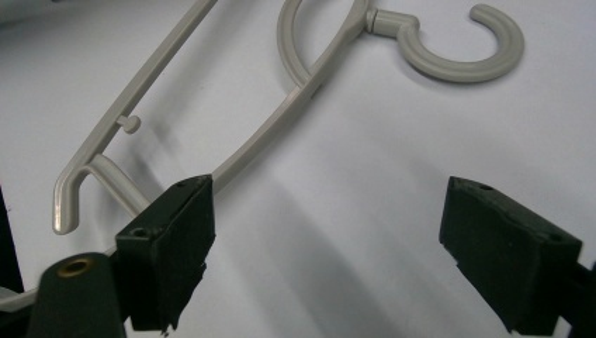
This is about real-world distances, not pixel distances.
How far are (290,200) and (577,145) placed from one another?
129 mm

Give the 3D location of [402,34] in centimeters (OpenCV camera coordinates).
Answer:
(5.9, -7.5, 17.0)

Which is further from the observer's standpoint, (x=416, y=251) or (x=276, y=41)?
(x=276, y=41)

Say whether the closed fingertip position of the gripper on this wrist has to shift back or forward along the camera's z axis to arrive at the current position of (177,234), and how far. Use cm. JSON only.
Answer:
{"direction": "back", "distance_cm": 4.3}

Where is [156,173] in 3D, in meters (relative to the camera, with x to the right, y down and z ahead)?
(-0.076, 0.003, 0.165)

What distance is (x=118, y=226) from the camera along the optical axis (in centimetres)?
15.5

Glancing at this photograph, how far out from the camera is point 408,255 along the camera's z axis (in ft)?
0.41

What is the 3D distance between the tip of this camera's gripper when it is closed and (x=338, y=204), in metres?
0.03

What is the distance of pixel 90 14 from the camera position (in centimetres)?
24.8

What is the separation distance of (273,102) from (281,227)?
2.90 inches

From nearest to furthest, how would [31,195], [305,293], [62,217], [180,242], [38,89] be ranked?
1. [180,242]
2. [305,293]
3. [62,217]
4. [31,195]
5. [38,89]

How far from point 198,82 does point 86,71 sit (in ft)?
0.30

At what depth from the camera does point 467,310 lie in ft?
0.37

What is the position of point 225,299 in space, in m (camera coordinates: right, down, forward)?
(-0.030, 0.055, 0.129)

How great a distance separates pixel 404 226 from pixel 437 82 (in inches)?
3.21

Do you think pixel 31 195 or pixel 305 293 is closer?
pixel 305 293

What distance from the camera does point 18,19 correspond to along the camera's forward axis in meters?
0.26

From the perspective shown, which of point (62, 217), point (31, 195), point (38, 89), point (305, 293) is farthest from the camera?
point (38, 89)

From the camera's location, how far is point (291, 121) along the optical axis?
16.5 cm

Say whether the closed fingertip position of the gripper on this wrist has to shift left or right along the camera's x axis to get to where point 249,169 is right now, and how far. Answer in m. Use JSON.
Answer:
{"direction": "left", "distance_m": 0.033}

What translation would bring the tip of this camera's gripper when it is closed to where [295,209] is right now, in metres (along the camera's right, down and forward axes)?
(-0.010, 0.012, 0.030)

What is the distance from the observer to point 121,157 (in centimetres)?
17.5

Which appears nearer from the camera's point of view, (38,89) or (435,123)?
(435,123)

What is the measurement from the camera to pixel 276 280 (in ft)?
0.42

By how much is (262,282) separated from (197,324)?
0.03m

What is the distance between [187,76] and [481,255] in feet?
0.61

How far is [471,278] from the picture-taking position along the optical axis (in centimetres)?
8.3
